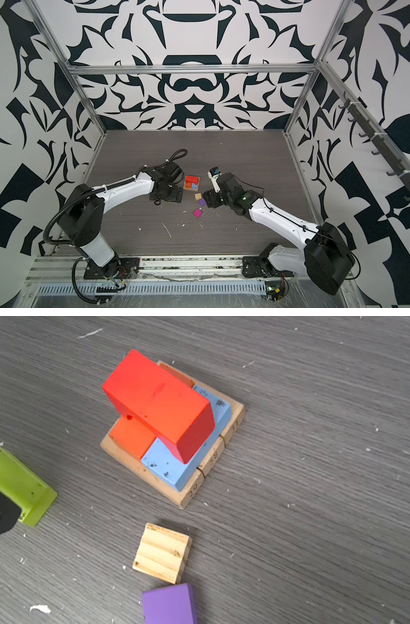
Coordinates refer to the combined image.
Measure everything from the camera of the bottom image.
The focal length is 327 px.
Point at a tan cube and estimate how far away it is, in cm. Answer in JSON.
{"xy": [162, 553], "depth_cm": 20.6}
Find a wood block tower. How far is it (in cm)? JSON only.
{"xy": [173, 425], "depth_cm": 17.5}
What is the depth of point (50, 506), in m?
0.248
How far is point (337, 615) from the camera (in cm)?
18.9
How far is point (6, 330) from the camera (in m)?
0.305
